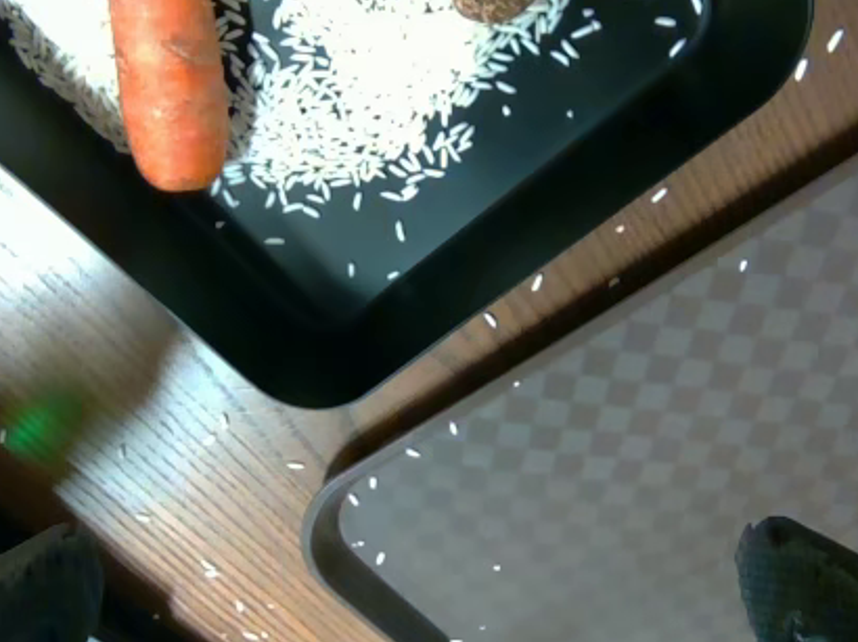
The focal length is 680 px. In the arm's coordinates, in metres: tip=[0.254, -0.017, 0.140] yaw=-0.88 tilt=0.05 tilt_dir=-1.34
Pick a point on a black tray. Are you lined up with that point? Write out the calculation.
Black tray: pixel (317, 329)
Going straight down, the gripper lands at: (400, 214)
Error right in the image ≈ -0.030 m
Error up in the image ≈ -0.041 m
Image right, in the arm's axes = (cos(yaw), sin(yaw)) = (cos(-0.88), sin(-0.88)) = (0.637, -0.771)
Image up, in the arm's axes = (-sin(yaw), cos(yaw)) = (0.771, 0.637)
Move = error right × image right + error up × image up = -0.030 × (0.637, -0.771) + (-0.041) × (0.771, 0.637) = (-0.051, -0.003) m
New position = tip + move = (0.254, -0.017) + (-0.051, -0.003) = (0.203, -0.020) m
Length of the move = √((-0.051)² + (-0.003)²) = 0.051 m
Lined up (within 0.02 m)? 0.051 ≥ 0.02, so no
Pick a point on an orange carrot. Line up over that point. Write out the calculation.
Orange carrot: pixel (168, 51)
Going straight down, the gripper lands at: (400, 214)
Error right in the image ≈ -0.061 m
Error up in the image ≈ 0.054 m
Image right, in the arm's axes = (cos(yaw), sin(yaw)) = (cos(-0.88), sin(-0.88)) = (0.637, -0.771)
Image up, in the arm's axes = (-sin(yaw), cos(yaw)) = (0.771, 0.637)
Move = error right × image right + error up × image up = -0.061 × (0.637, -0.771) + 0.054 × (0.771, 0.637) = (0.003, 0.081) m
New position = tip + move = (0.254, -0.017) + (0.003, 0.081) = (0.257, 0.064) m
Length of the move = √(0.003² + 0.081²) = 0.081 m
Lined up already (within 0.02 m)? 0.081 ≥ 0.02, so no
